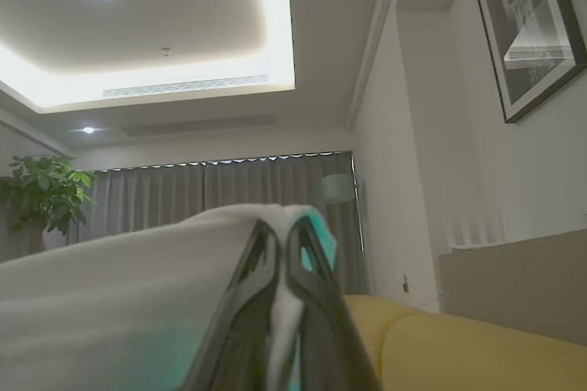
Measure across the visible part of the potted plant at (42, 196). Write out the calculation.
Real size ≈ 75.9 cm
Opposite edges: (13, 157), (68, 230)
Size in pixels = √((68 − 13)² + (230 − 157)²) = 91 px
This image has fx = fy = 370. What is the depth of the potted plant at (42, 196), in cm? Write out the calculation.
Depth = focal length × real size / size in pixels = 370 × 75.9 / 91 = 308.6 cm
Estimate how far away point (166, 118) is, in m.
3.516
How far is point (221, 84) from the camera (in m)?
3.077
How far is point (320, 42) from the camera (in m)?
2.498
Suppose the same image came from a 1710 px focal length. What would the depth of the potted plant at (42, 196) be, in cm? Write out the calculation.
Depth = focal length × real size / size in pixels = 1710 × 75.9 / 91 = 1426.3 cm
